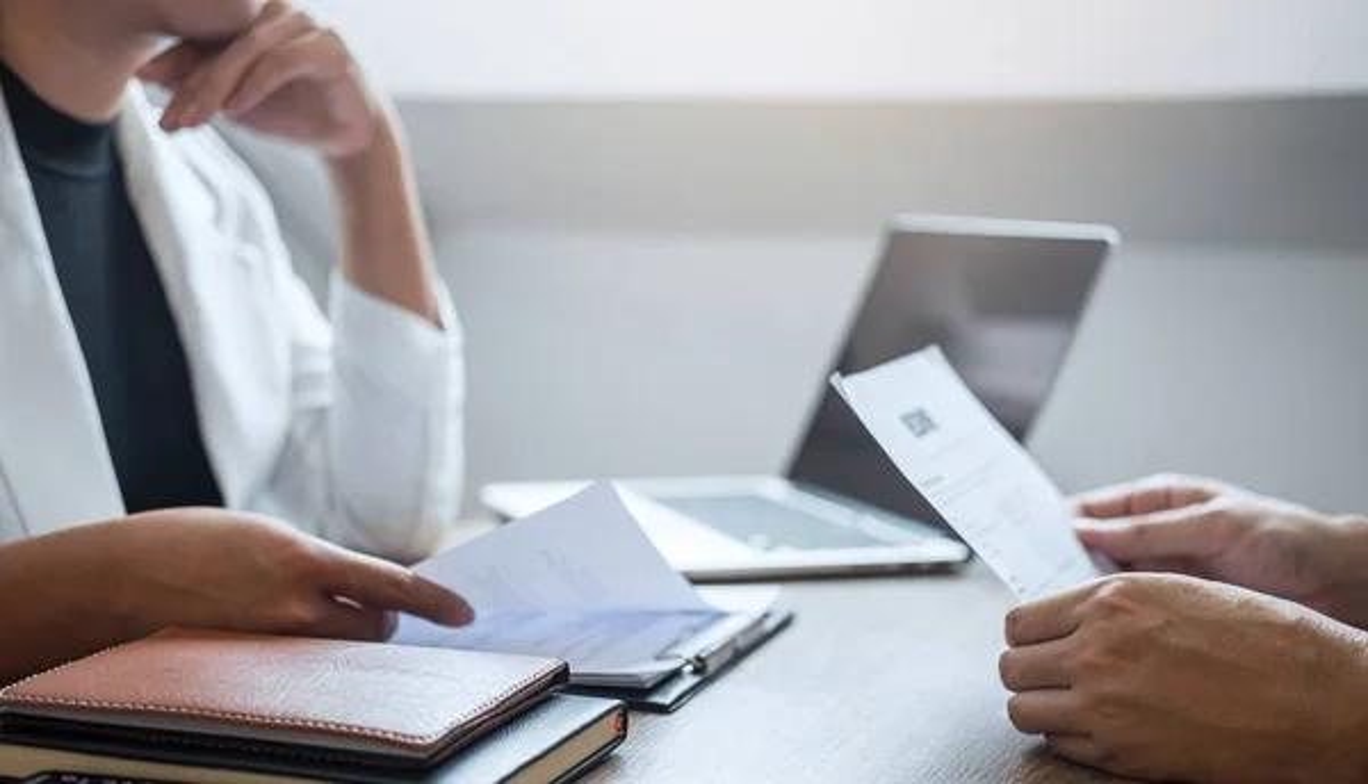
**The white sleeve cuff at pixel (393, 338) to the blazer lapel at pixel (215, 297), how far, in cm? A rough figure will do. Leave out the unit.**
12

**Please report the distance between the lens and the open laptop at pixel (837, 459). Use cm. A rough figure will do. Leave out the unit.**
178

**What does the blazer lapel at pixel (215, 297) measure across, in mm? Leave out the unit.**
65

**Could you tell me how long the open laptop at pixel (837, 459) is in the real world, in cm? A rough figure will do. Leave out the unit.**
36

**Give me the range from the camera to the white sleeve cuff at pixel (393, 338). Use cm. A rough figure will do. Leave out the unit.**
169

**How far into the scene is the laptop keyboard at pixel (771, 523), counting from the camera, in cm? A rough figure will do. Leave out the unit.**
171

